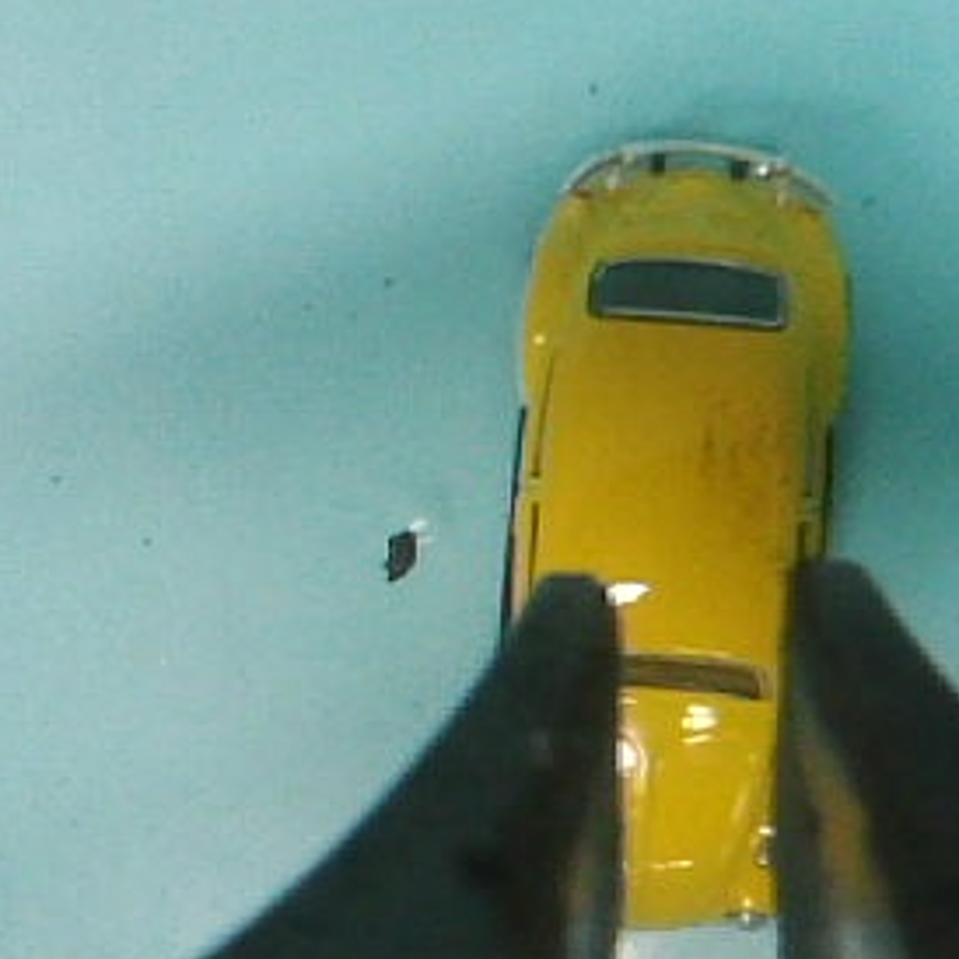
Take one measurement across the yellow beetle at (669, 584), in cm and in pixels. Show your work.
Real size ≈ 10.6 cm
Edge pixels: (645, 929), (701, 144)
Apparent size = √((701 - 645)² + (929 - 144)²) = 787 px
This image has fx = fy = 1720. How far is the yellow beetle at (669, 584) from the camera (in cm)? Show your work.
Distance = focal length · real size / apparent size = 1720 · 10.6 / 787 = 23.2 cm
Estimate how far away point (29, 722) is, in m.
0.26
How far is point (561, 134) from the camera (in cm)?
26.5
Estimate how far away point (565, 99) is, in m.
0.27
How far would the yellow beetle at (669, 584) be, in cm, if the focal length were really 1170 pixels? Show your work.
Distance = focal length · real size / apparent size = 1170 · 10.6 / 787 = 15.8 cm
